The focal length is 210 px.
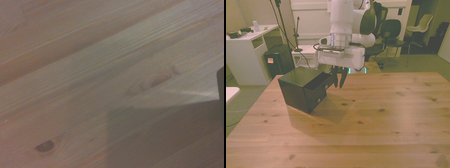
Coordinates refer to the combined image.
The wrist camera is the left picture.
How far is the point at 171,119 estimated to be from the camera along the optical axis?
0.956 ft

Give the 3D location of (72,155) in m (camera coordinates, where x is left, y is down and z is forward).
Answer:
(0.051, 0.091, 0.282)

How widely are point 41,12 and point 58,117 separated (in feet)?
0.587

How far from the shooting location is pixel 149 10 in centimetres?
34.5

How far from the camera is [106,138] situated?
0.941ft

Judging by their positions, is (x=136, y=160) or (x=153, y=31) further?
(x=153, y=31)

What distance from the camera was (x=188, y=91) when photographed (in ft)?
0.991

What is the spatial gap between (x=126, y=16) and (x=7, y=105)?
0.740 ft

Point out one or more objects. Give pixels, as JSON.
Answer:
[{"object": "cabinet", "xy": [221, 82]}]

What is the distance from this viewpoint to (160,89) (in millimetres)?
304

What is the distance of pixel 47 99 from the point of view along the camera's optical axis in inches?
12.06

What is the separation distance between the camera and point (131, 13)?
344 mm

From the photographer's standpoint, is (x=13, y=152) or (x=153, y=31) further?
(x=153, y=31)

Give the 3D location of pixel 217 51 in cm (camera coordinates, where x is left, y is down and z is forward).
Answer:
(-15.8, -5.2, 31.8)

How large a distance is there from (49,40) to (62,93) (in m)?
0.091

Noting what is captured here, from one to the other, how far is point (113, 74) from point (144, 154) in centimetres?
12.0

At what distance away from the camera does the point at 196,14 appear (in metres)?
0.339
